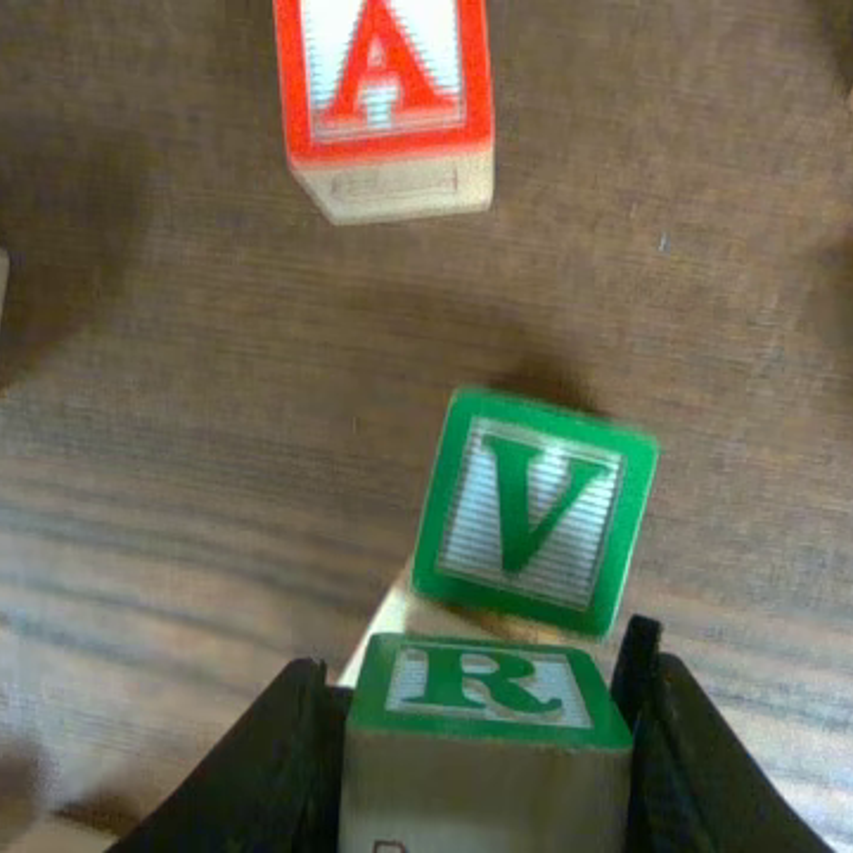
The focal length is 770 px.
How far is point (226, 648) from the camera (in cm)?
14.3
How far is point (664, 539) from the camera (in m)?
0.14
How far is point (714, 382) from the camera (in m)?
0.14
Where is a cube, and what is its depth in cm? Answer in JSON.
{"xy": [486, 742], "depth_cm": 7.4}
